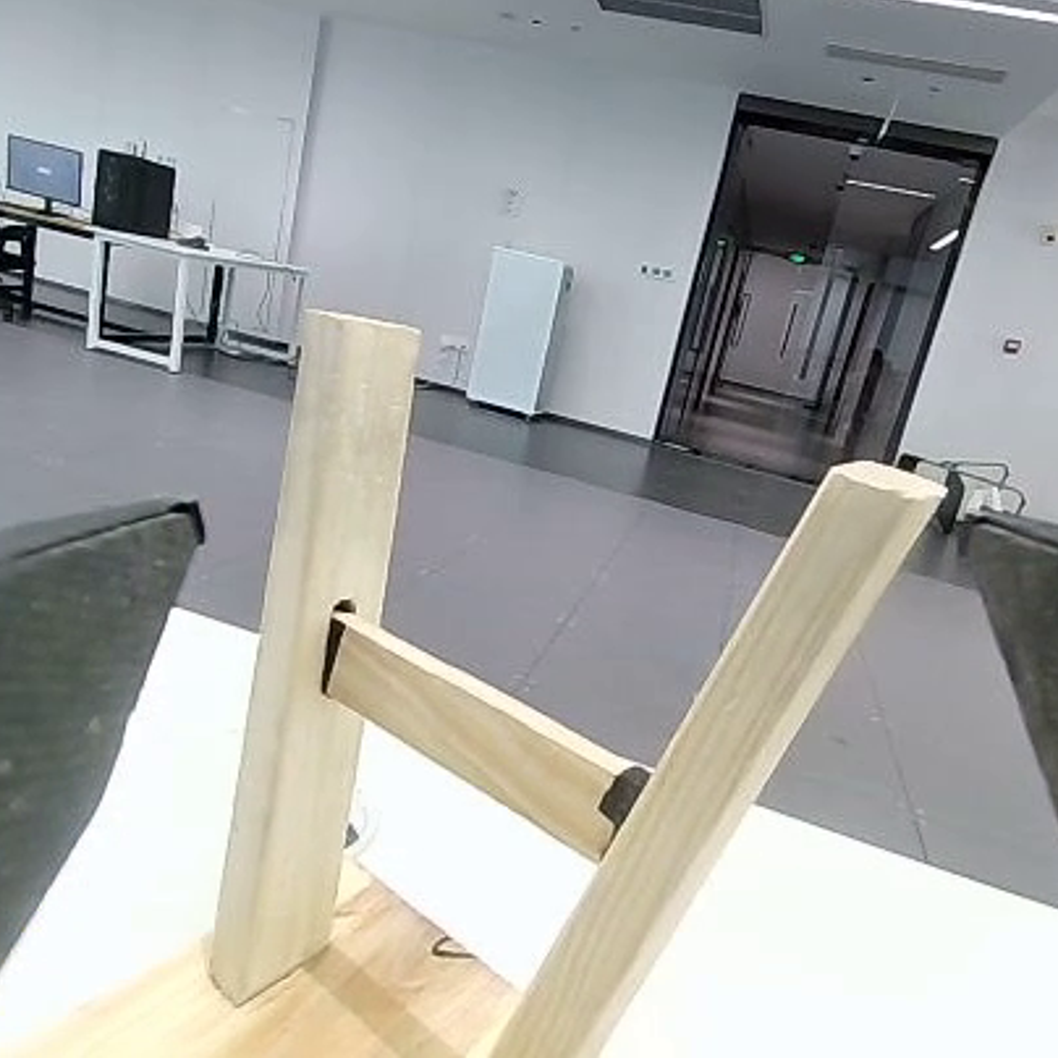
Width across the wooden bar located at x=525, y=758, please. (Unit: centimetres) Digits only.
2.7
